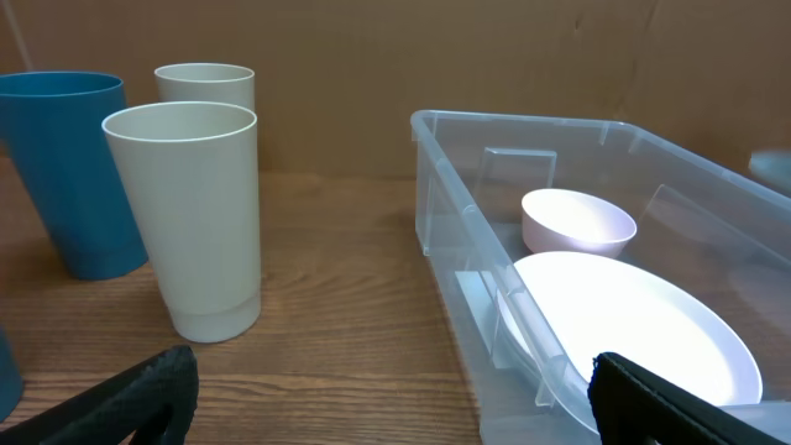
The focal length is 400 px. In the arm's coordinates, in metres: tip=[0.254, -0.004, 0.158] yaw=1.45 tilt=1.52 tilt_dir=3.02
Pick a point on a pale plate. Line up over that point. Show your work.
Pale plate: pixel (613, 309)
Where the gripper would land: below the image
Error right in the image ~ 0.204 m
Error up in the image ~ 0.204 m
Image right, in the arm's axes = (cos(yaw), sin(yaw)) = (cos(1.45), sin(1.45)) = (0.121, 0.993)
Image up, in the arm's axes = (-sin(yaw), cos(yaw)) = (-0.993, 0.121)
Move = error right * image right + error up * image up = 0.204 * (0.121, 0.993) + 0.204 * (-0.993, 0.121) = (-0.178, 0.227) m
Target = tip + move = (0.254, -0.004) + (-0.178, 0.227) = (0.076, 0.223) m
Distance to move = sqrt((-0.178)**2 + 0.227**2) = 0.288 m
Already lined up (within 0.02 m)? 0.288 >= 0.02, so no
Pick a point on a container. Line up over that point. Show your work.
Container: pixel (710, 242)
Where the gripper would land: below the image
Error right in the image ~ 0.305 m
Error up in the image ~ 0.255 m
Image right, in the arm's axes = (cos(yaw), sin(yaw)) = (cos(1.45), sin(1.45)) = (0.121, 0.993)
Image up, in the arm's axes = (-sin(yaw), cos(yaw)) = (-0.993, 0.121)
Move = error right * image right + error up * image up = 0.305 * (0.121, 0.993) + 0.255 * (-0.993, 0.121) = (-0.216, 0.334) m
Target = tip + move = (0.254, -0.004) + (-0.216, 0.334) = (0.038, 0.330) m
Distance to move = sqrt((-0.216)**2 + 0.334**2) = 0.398 m
Already lined up (within 0.02 m)? 0.398 >= 0.02, so no
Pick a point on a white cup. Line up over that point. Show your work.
White cup: pixel (182, 142)
Where the gripper would land: below the image
Error right in the image ~ -0.121 m
Error up in the image ~ 0.149 m
Image right, in the arm's axes = (cos(yaw), sin(yaw)) = (cos(1.45), sin(1.45)) = (0.121, 0.993)
Image up, in the arm's axes = (-sin(yaw), cos(yaw)) = (-0.993, 0.121)
Move = error right * image right + error up * image up = -0.121 * (0.121, 0.993) + 0.149 * (-0.993, 0.121) = (-0.163, -0.102) m
Target = tip + move = (0.254, -0.004) + (-0.163, -0.102) = (0.091, -0.106) m
Distance to move = sqrt((-0.163)**2 + (-0.102)**2) = 0.192 m
Already lined up (within 0.02 m)? 0.192 >= 0.02, so no
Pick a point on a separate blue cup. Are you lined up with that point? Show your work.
Separate blue cup: pixel (56, 104)
Where the gripper would land: below the image
Error right in the image ~ -0.240 m
Error up in the image ~ 0.215 m
Image right, in the arm's axes = (cos(yaw), sin(yaw)) = (cos(1.45), sin(1.45)) = (0.121, 0.993)
Image up, in the arm's axes = (-sin(yaw), cos(yaw)) = (-0.993, 0.121)
Move = error right * image right + error up * image up = -0.240 * (0.121, 0.993) + 0.215 * (-0.993, 0.121) = (-0.243, -0.212) m
Target = tip + move = (0.254, -0.004) + (-0.243, -0.212) = (0.011, -0.216) m
Distance to move = sqrt((-0.243)**2 + (-0.212)**2) = 0.322 m
Lined up (within 0.02 m)? 0.322 >= 0.02, so no
